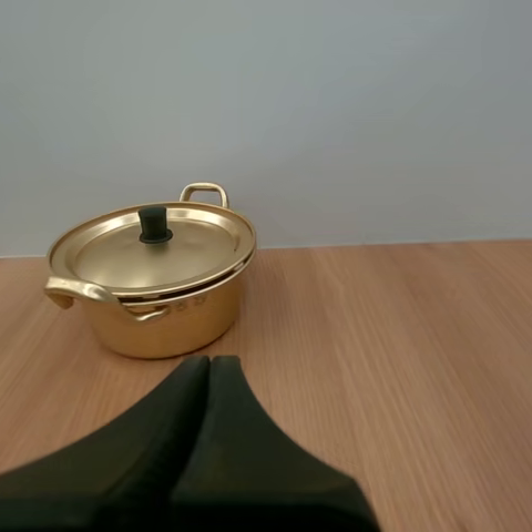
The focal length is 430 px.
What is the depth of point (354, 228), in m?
0.494
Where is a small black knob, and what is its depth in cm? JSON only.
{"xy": [155, 222], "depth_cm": 34.0}
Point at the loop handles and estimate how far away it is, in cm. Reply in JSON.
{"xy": [80, 290], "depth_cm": 27.5}
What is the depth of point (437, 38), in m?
0.397
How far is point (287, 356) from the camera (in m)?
0.337
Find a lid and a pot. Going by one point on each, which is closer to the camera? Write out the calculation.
Lid: pixel (163, 253), depth ≈ 32.8 cm
Pot: pixel (155, 305), depth ≈ 29.0 cm
Depths: 29.0 < 32.8
Closer: pot
